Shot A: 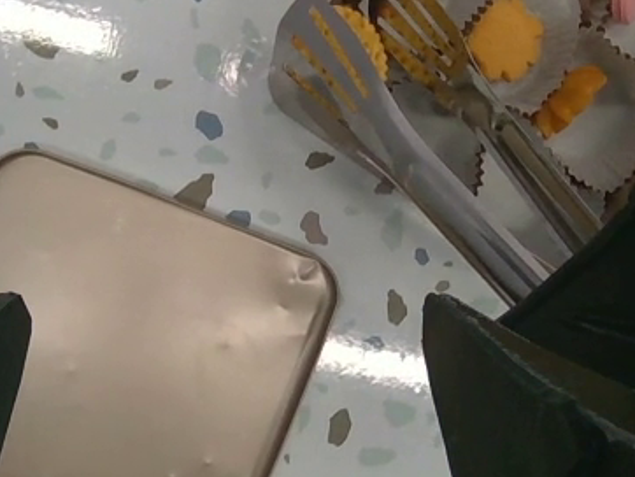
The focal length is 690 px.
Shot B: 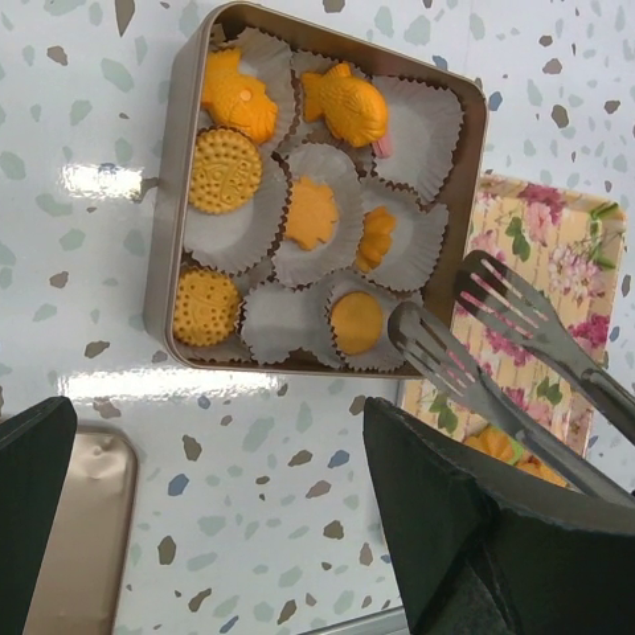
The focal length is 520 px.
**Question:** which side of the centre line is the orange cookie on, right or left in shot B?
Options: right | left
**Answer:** left

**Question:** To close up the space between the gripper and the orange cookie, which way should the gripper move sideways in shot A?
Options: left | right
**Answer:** right

